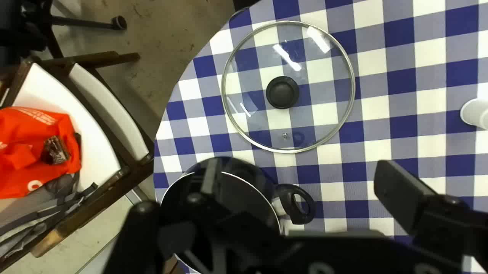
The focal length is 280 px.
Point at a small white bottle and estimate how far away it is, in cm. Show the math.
Location: (475, 113)
Endpoints: (473, 99), (473, 125)
Span in the image = 125 − 99 = 26 px
Actual span ≈ 4.4 cm
Distance = focal length × actual span ÷ span in the image = 280 × 4.4 ÷ 26 = 47.4 cm
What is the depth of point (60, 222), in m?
0.796
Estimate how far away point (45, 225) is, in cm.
88.9
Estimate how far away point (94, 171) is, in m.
0.943
